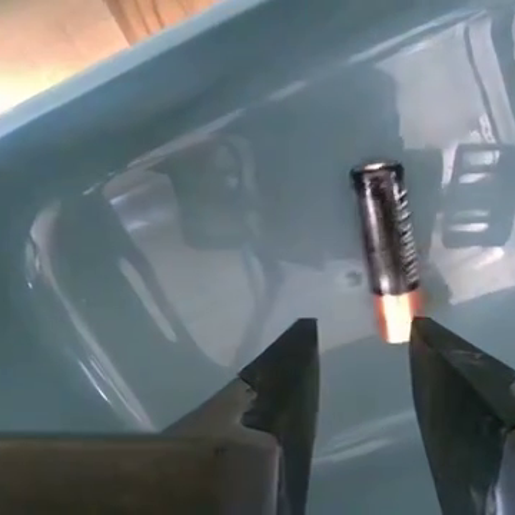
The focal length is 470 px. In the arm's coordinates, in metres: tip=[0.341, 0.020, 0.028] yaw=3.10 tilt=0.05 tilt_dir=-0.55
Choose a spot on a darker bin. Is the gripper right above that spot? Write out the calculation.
Darker bin: pixel (139, 286)
Where the gripper would land: (354, 289)
Error right in the image: about -0.065 m
Error up in the image: about -0.001 m
Image right, in the arm's axes = (cos(yaw), sin(yaw)) = (cos(3.10), sin(3.10)) = (-0.999, 0.042)
Image up, in the arm's axes = (-sin(yaw), cos(yaw)) = (-0.042, -0.999)
Move = error right * image right + error up * image up = -0.065 * (-0.999, 0.042) + (-0.001) * (-0.042, -0.999) = (0.065, -0.002) m
Goal = tip + move = (0.341, 0.020) + (0.065, -0.002) = (0.406, 0.018) m
Distance to move = sqrt(0.065^2 + (-0.002)^2) = 0.065 m
Lined up (within 0.02 m)? 0.065 >= 0.02, so no
